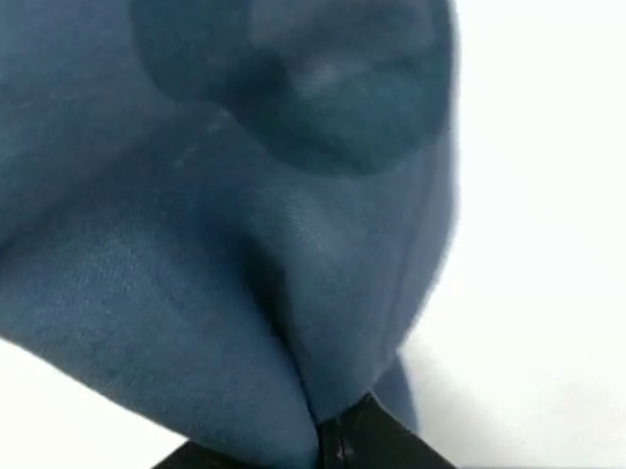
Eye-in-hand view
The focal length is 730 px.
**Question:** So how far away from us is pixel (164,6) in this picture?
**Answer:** around 94 mm

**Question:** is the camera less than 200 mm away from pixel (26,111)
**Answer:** yes

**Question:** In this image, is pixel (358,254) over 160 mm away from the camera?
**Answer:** no

